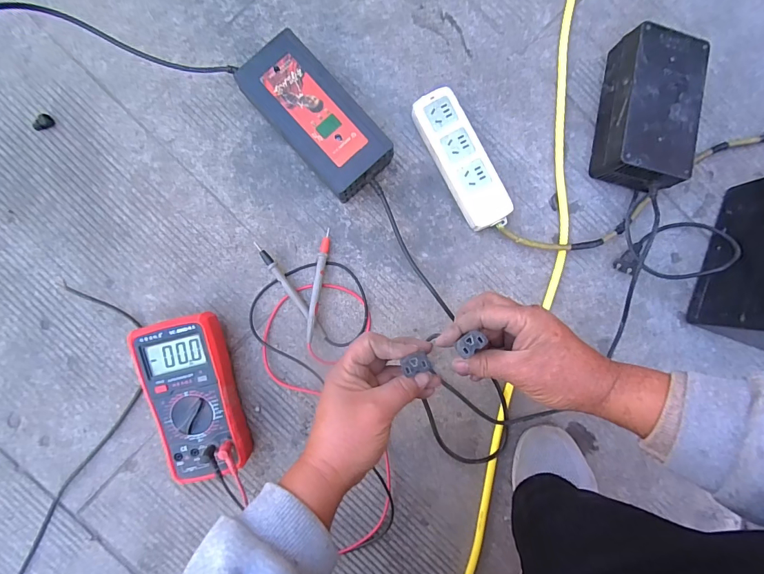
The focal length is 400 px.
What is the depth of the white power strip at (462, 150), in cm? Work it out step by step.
Edge pixels: (427, 93), (497, 224)
Real size ≈ 18.0 cm
Apparent size = √((497 - 427)² + (224 - 93)²) = 149 px
Depth = focal length × real size / apparent size = 400 × 18.0 / 149 = 48.3 cm
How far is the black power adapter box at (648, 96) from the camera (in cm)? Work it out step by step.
Edge pixels: (662, 25), (635, 190)
Real size ≈ 19.8 cm
Apparent size = √((662 - 635)² + (190 - 25)²) = 167 px
Depth = focal length × real size / apparent size = 400 × 19.8 / 167 = 47.4 cm
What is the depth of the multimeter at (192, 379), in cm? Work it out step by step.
Edge pixels: (167, 320), (211, 479)
Real size ≈ 18.9 cm
Apparent size = √((211 - 167)² + (479 - 320)²) = 165 px
Depth = focal length × real size / apparent size = 400 × 18.9 / 165 = 45.8 cm
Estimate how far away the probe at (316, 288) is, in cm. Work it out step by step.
Edge pixels: (328, 229), (307, 344)
Real size ≈ 14.1 cm
Apparent size = √((328 - 307)² + (344 - 229)²) = 117 px
Depth = focal length × real size / apparent size = 400 × 14.1 / 117 = 48.2 cm
